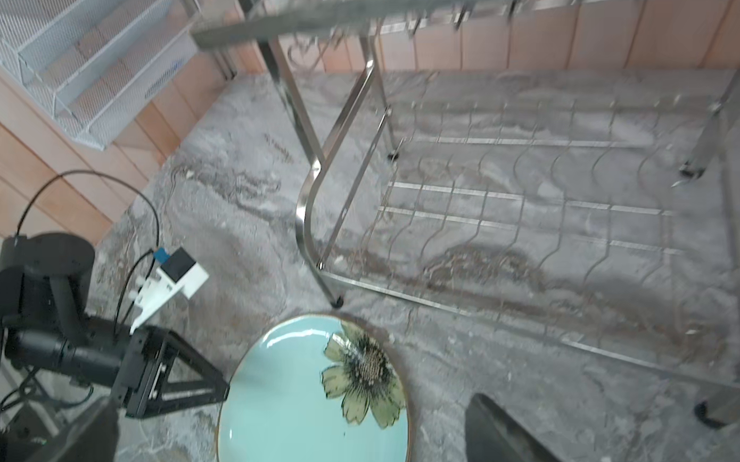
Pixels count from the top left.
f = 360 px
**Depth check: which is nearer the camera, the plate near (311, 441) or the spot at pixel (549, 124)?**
The plate near (311, 441)

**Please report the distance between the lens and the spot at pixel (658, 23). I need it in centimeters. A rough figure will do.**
Around 52 centimeters

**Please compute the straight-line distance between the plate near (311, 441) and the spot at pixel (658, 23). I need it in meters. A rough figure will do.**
Around 0.62 meters

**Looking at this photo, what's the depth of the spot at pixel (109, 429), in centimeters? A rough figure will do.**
Around 7 centimeters

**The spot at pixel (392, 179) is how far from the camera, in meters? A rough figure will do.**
Around 0.55 meters

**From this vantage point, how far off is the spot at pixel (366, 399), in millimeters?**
Around 374 millimeters

